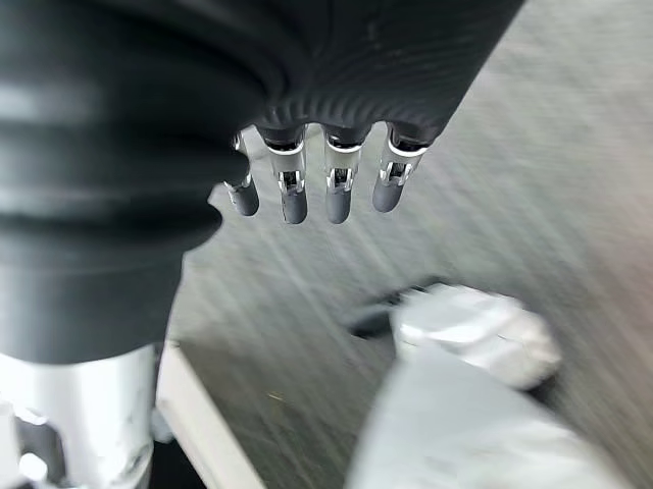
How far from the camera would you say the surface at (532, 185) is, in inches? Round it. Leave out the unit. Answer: 21
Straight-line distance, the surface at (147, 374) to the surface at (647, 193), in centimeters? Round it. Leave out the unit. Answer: 71
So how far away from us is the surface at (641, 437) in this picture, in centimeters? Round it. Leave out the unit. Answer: 52
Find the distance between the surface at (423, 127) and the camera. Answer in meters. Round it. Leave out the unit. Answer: 0.11
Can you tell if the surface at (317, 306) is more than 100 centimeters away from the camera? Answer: No.
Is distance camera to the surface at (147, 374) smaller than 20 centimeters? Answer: Yes.
